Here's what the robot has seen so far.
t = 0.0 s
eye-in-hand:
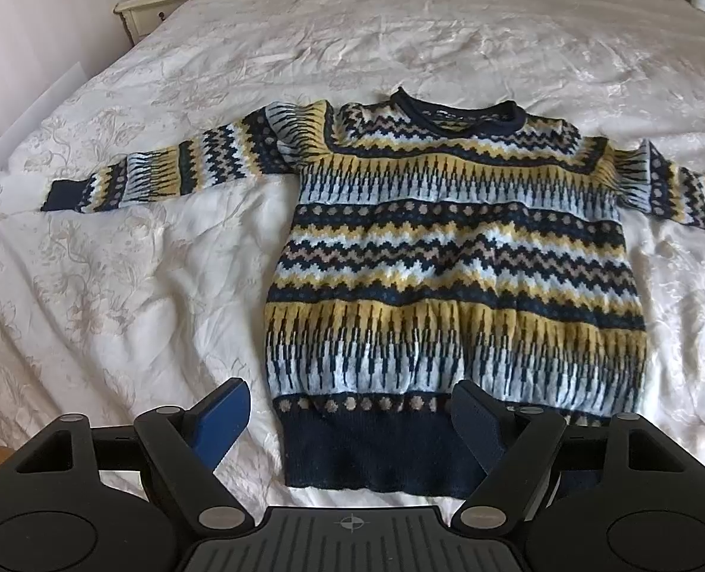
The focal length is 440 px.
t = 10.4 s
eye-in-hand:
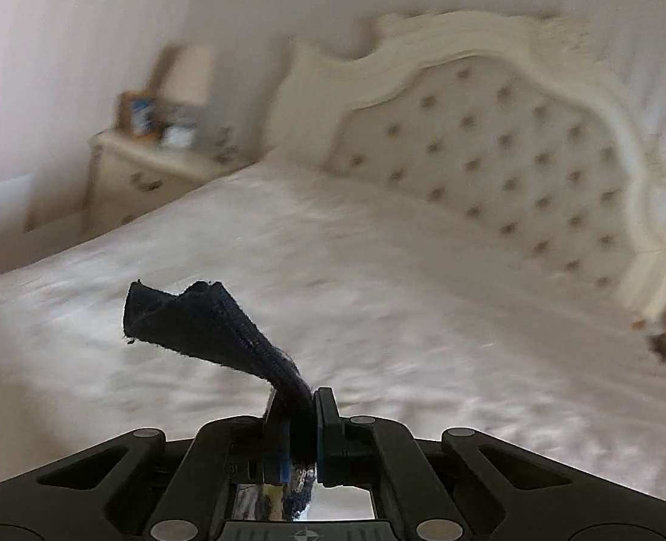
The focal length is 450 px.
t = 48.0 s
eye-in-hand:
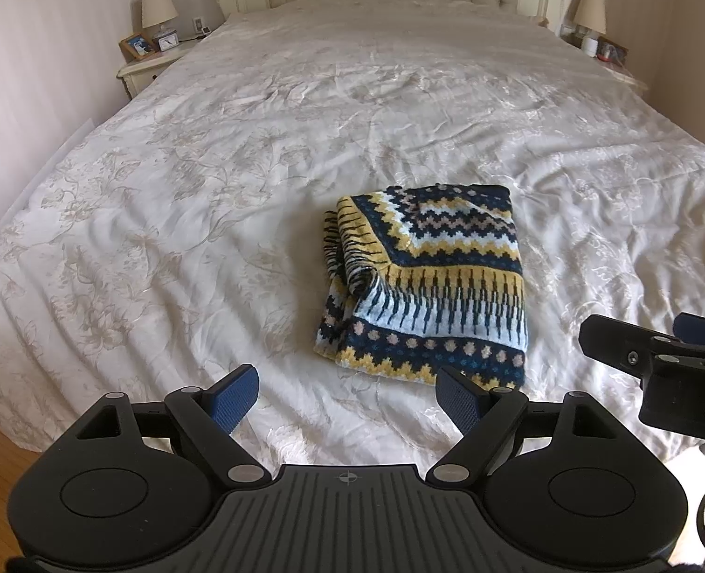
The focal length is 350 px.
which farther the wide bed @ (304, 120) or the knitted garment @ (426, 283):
The wide bed.
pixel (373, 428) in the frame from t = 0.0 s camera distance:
0.357 meters.
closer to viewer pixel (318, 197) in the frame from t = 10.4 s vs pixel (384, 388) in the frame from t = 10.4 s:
Pixel (384, 388) in the frame from t = 10.4 s.
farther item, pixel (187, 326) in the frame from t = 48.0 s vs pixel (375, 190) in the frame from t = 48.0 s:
Pixel (375, 190) in the frame from t = 48.0 s.
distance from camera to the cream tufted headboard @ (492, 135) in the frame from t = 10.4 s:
1.474 meters.
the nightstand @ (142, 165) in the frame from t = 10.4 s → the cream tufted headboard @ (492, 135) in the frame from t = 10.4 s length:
1.215 meters.
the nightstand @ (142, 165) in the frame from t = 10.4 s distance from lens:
1.397 meters.
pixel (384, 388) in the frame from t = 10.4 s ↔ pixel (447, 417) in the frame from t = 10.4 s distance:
0.112 meters.
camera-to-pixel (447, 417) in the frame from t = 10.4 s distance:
0.651 meters.
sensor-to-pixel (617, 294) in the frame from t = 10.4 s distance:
1.549 meters.
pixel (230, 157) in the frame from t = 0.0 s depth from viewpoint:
0.549 meters.
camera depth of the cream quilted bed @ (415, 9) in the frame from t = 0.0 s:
0.867 meters.
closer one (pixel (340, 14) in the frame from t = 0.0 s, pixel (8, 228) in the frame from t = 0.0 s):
Pixel (8, 228) in the frame from t = 0.0 s.
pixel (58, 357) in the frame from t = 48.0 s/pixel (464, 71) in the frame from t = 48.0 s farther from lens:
Pixel (464, 71) in the frame from t = 48.0 s.
